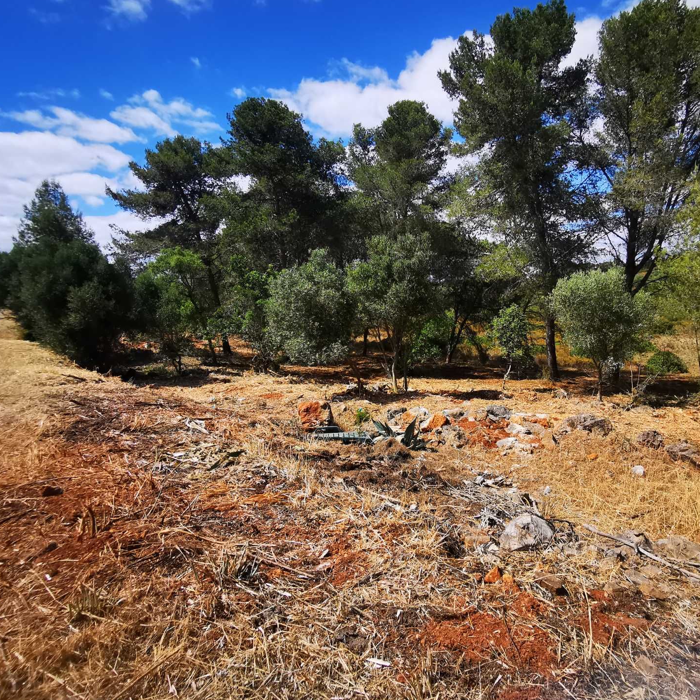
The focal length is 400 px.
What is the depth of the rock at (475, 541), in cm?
383.2
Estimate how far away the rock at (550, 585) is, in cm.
323.0
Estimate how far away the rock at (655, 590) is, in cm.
329.3
